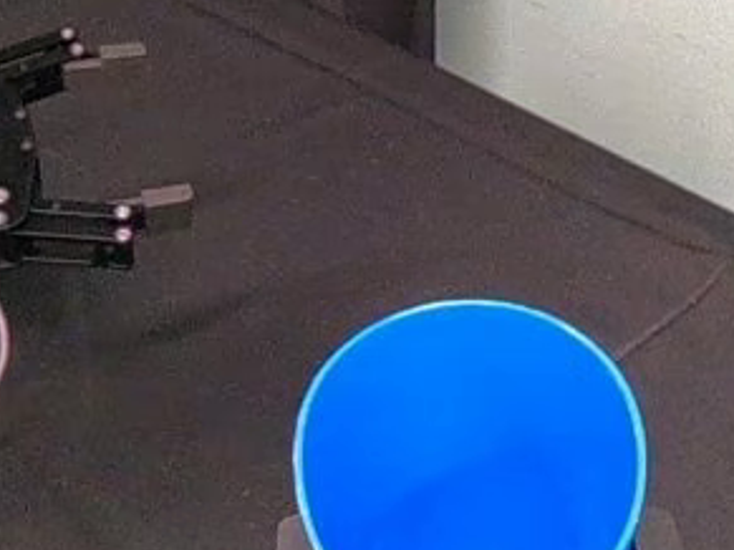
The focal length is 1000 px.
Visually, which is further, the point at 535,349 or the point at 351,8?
the point at 351,8

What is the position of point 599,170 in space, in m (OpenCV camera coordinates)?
(0.132, -0.060, 0.560)

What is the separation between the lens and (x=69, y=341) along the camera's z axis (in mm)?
465

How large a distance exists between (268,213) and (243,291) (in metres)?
0.067

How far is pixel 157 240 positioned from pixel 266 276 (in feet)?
0.221

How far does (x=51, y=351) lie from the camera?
18.13 inches

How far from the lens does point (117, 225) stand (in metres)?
0.361

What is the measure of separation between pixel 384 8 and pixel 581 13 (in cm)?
18.4

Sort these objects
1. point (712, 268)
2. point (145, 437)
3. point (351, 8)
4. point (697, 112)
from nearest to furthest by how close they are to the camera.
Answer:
point (145, 437) < point (712, 268) < point (697, 112) < point (351, 8)

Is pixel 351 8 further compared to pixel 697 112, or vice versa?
pixel 351 8

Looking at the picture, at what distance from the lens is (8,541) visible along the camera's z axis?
0.380 m

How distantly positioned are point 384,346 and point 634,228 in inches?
14.34

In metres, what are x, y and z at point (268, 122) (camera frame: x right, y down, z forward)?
(-0.060, -0.095, 0.616)

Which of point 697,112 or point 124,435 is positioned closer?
point 124,435

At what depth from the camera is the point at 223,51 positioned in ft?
2.279

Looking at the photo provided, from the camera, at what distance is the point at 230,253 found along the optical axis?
20.17 inches

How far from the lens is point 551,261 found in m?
0.498

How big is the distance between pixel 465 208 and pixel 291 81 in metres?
0.183

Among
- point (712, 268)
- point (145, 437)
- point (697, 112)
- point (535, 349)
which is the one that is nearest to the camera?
point (535, 349)

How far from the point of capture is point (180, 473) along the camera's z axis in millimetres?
402

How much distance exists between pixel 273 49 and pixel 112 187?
18.7 centimetres

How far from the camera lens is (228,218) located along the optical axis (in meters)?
0.537

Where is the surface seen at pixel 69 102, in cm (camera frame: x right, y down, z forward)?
(-19.1, -11.2, 64.5)
